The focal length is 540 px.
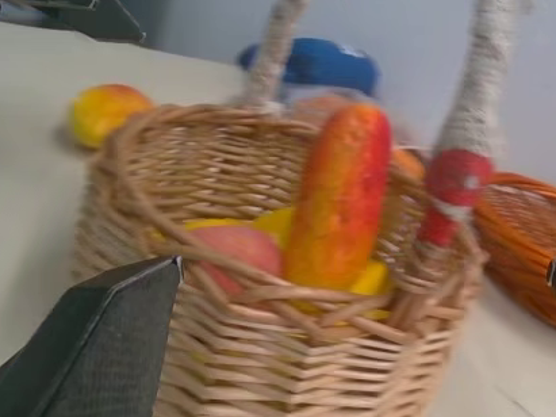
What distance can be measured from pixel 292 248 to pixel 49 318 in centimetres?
19.7

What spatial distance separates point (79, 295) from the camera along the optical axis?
73 mm

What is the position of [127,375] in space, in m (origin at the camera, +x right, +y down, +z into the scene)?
(-0.021, 0.024, 0.076)

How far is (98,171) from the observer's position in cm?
22.9

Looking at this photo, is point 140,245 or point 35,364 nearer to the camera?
point 35,364

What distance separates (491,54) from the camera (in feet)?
0.551

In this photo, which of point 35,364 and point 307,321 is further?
point 307,321

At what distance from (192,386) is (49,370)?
14.3 centimetres

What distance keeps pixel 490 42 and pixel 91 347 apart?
6.00 inches

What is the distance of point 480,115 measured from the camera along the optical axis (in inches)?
6.66

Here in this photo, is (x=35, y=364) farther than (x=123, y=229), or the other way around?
(x=123, y=229)

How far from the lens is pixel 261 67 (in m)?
0.328

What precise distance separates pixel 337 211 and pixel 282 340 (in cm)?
8.5

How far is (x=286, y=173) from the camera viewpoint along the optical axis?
1.186ft

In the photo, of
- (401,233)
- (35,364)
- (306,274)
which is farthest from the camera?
(401,233)

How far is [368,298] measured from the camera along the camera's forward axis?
0.189 metres

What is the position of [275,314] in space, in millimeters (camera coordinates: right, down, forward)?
(-1, 36, 182)

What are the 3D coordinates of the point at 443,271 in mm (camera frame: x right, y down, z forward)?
(59, 22, 186)

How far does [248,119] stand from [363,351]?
0.189m

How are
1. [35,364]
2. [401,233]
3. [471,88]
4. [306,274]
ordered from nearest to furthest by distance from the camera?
[35,364]
[471,88]
[306,274]
[401,233]

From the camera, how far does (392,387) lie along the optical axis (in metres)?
0.206

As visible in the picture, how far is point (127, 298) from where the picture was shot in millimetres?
77

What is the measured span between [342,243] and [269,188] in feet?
0.377
